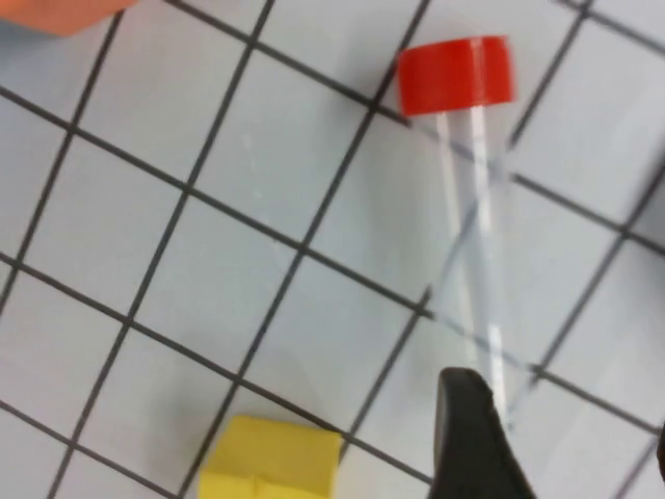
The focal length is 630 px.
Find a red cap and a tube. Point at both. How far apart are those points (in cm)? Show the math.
Red cap: at (457, 73), depth ≈ 16.4 cm
Tube: at (473, 239), depth ≈ 18.7 cm
Gap in the image plane ≈ 4.3 cm
Depth gap = 18.7 - 16.4 = 2.3 cm
Distance = √(gap in the image plane² + depth gap²) = √(4.3² + 2.3²) = 4.9 cm
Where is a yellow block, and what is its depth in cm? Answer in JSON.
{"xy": [268, 457], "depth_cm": 18.6}
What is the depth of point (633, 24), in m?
0.18
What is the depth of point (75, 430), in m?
0.21
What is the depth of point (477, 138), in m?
0.18
